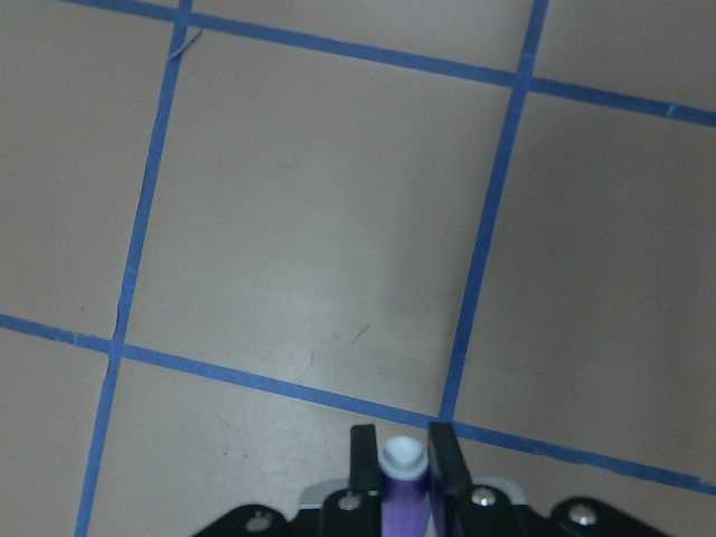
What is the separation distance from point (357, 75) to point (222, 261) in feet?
0.549

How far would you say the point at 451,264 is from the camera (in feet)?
1.214

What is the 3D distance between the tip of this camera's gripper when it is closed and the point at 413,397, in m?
0.216

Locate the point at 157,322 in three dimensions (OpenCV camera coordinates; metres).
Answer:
(-0.153, 0.041, 0.386)

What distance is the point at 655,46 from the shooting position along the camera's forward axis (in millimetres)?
359

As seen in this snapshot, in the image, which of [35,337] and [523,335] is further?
[35,337]

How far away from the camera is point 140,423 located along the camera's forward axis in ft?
1.272

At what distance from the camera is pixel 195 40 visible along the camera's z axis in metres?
0.381

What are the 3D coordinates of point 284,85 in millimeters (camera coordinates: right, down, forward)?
(-57, -133, 377)

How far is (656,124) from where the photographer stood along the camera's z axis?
359 millimetres

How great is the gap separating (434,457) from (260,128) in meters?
0.299

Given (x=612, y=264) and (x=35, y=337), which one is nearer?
(x=612, y=264)

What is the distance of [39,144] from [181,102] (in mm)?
115

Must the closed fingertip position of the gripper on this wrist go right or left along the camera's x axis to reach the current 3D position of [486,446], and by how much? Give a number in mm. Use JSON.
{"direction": "right", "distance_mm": 76}

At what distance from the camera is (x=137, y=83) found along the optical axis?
38.5 centimetres

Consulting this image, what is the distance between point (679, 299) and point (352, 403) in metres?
0.241

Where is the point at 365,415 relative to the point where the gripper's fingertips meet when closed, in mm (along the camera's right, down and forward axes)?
(-10, 49, 214)

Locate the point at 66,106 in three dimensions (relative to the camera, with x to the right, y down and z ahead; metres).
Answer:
(-0.223, -0.121, 0.389)

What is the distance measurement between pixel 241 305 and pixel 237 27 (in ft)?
0.669

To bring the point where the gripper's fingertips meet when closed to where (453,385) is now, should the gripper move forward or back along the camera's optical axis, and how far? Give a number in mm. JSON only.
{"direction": "forward", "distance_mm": 210}

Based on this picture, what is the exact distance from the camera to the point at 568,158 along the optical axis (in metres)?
0.364

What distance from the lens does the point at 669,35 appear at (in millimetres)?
358

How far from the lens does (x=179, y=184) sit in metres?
0.383

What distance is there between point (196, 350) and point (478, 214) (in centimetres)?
22.9

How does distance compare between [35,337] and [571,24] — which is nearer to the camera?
[571,24]
